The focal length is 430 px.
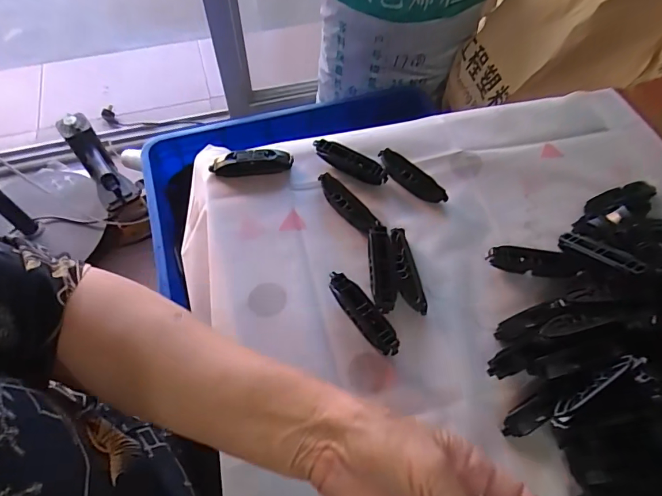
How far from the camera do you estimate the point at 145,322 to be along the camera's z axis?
28.6 centimetres

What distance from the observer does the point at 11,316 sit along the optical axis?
0.249 metres

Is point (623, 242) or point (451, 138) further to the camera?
point (451, 138)

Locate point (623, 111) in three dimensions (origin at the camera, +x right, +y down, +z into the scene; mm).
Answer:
(324, -151, 479)

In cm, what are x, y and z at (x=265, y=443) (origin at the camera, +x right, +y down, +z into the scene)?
(-4.0, 11.7, 26.0)

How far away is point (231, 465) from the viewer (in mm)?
324

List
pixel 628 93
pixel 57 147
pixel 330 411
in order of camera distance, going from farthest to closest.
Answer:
pixel 57 147
pixel 628 93
pixel 330 411

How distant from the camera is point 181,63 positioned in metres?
1.377

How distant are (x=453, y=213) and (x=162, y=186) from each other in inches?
26.85

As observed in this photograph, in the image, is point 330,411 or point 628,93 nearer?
point 330,411

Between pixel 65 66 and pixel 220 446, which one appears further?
pixel 65 66

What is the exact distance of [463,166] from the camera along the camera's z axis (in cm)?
44.6

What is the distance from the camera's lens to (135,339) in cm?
27.6

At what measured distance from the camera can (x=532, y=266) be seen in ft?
1.256

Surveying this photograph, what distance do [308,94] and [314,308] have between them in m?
0.947

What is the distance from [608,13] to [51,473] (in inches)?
30.20

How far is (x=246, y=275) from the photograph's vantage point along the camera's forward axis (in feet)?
1.246

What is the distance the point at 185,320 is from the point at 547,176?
0.368 m

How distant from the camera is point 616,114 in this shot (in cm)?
47.7

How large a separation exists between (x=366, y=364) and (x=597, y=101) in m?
0.399

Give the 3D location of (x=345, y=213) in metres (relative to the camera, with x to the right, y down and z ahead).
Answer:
(0.014, -0.032, 0.404)

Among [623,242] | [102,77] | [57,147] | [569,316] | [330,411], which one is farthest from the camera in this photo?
[102,77]

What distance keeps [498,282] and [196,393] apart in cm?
26.9
